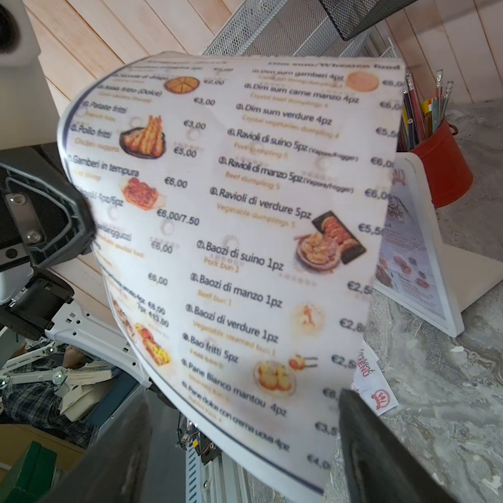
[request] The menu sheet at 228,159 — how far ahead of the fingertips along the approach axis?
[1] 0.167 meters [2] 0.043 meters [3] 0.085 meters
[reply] 2
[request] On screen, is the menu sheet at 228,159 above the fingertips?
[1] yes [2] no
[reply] 1
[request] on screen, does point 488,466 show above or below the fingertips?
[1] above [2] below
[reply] 2
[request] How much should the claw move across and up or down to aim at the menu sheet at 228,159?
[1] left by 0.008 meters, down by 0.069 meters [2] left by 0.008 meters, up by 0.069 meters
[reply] 2
